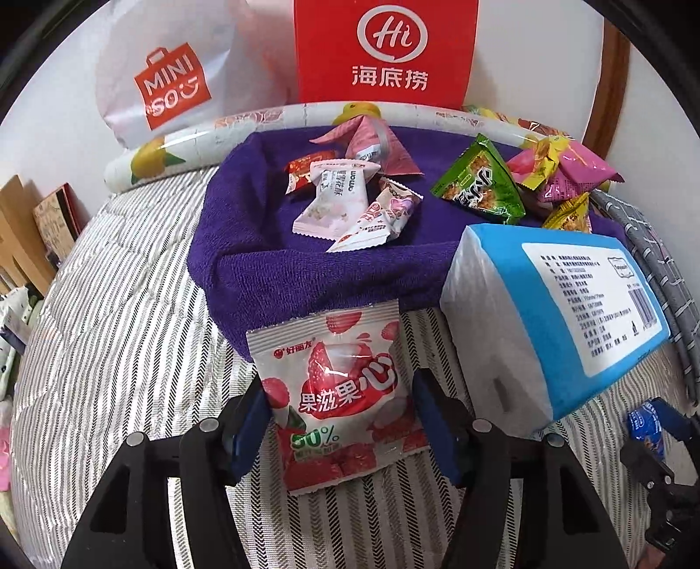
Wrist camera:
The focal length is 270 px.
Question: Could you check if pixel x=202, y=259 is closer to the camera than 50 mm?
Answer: no

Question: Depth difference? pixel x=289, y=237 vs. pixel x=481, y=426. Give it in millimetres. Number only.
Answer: 102

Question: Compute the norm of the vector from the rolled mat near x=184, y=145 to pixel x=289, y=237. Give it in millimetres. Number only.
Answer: 199

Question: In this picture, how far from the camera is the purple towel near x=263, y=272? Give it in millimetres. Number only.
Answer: 113

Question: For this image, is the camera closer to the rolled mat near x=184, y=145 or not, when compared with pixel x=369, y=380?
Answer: no

